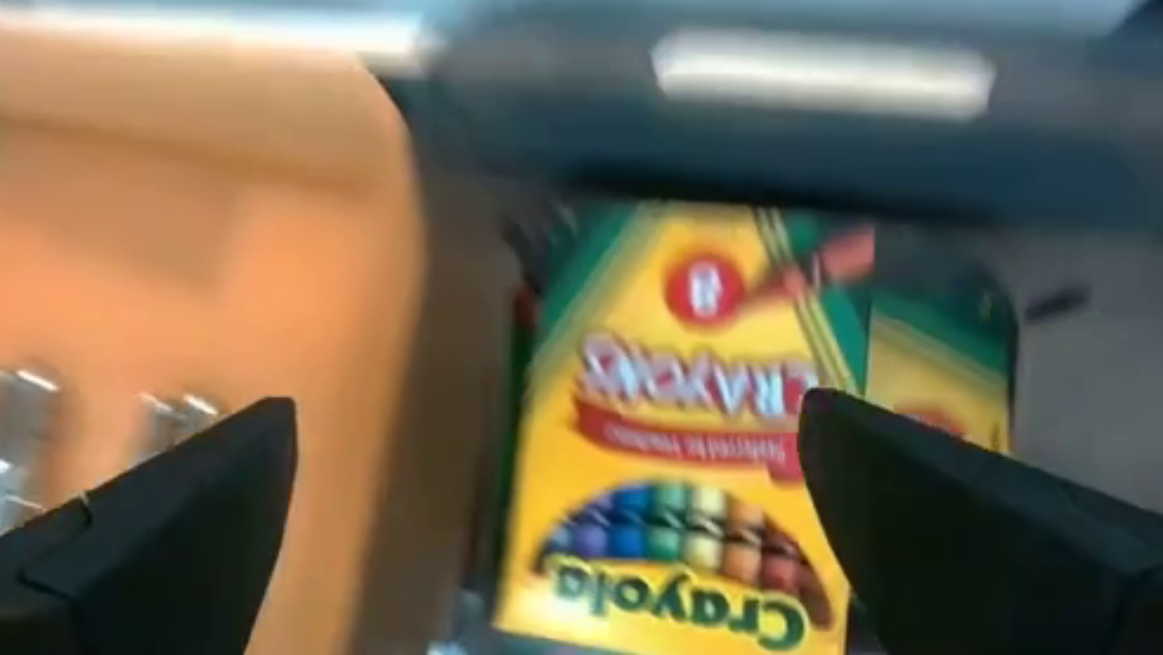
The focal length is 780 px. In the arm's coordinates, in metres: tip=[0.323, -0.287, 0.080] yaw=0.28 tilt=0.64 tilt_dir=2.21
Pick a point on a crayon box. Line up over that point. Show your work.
Crayon box: pixel (700, 464)
Going straight down, the gripper lands at: (616, 457)
Error right in the picture ≈ 0.018 m
Error up in the picture ≈ -0.001 m
Picture right, in the arm's axes = (cos(yaw), sin(yaw)) = (cos(0.28), sin(0.28)) = (0.961, 0.276)
Picture up, in the arm's axes = (-sin(yaw), cos(yaw)) = (-0.276, 0.961)
Move = error right × picture right + error up × picture up = 0.018 × (0.961, 0.276) + (-0.001) × (-0.276, 0.961) = (0.018, 0.004) m
New position = tip + move = (0.323, -0.287) + (0.018, 0.004) = (0.341, -0.283) m
Length of the move = √(0.018² + 0.004²) = 0.018 m
Lined up to begin with (within 0.02 m)? 0.018 < 0.02, so yes
